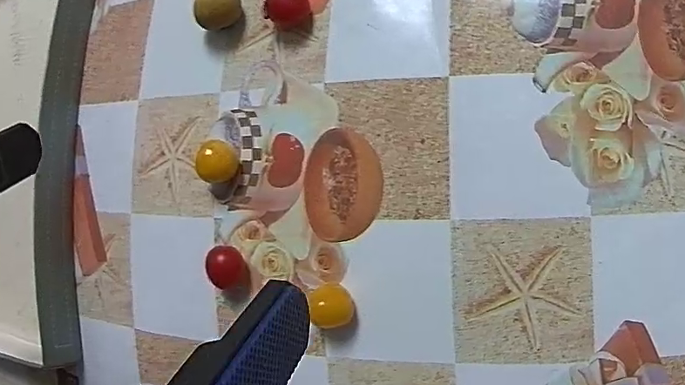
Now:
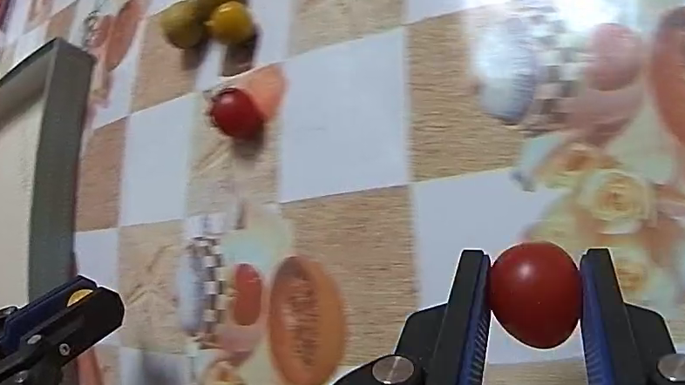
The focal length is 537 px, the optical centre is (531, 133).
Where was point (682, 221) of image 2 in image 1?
[651, 128]
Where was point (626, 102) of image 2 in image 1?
[619, 39]
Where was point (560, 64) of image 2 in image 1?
[575, 3]
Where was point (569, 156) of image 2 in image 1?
[575, 71]
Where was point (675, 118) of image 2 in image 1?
[653, 56]
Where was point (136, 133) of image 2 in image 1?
[163, 13]
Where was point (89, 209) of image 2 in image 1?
[101, 82]
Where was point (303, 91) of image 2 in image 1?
out of view
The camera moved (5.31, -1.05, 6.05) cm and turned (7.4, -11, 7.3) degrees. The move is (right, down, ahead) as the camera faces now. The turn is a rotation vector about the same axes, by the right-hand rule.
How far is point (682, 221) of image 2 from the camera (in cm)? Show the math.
In image 1: (651, 128)
Lens distortion: small
Without the rotation = (651, 128) rotated by (-7.4, 11, -7.3) degrees = (769, 176)
Parallax in x = 769 - 682 = 87 px
Pixels from centre = 769 - 531 = 238 px
Depth = (focal length × move right - pixels from centre × move ahead) / parallax = (537 × 5.31 - 238 × 6.05) / 87 = (2851.47 - 1439.9) / 87 = 1411.57 / 87 = 16.2 cm
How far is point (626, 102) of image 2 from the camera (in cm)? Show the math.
In image 1: (619, 39)
Lens distortion: small
Without the rotation = (619, 39) rotated by (-7.4, 11, -7.3) degrees = (718, 89)
Parallax in x = 718 - 626 = 92 px
Pixels from centre = 718 - 531 = 187 px
Depth = (focal length × move right - pixels from centre × move ahead) / parallax = (537 × 5.31 - 187 × 6.05) / 92 = (2851.47 - 1131.35) / 92 = 1720.12 / 92 = 18.7 cm
